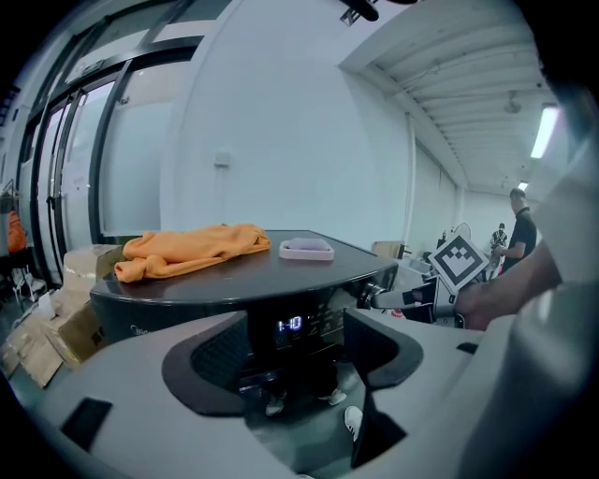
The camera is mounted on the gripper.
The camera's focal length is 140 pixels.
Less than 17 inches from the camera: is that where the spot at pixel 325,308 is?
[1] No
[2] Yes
[2] Yes
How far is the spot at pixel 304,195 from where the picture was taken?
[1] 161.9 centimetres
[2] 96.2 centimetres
[2] 96.2 centimetres
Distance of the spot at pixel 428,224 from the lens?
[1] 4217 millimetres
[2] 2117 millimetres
[2] 2117 millimetres
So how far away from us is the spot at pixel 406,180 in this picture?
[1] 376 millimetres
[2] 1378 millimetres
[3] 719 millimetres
[2] 1378 millimetres
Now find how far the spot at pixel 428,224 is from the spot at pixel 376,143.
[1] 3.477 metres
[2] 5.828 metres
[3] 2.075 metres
[3] 2.075 metres
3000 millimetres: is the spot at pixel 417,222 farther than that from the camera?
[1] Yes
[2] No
[2] No
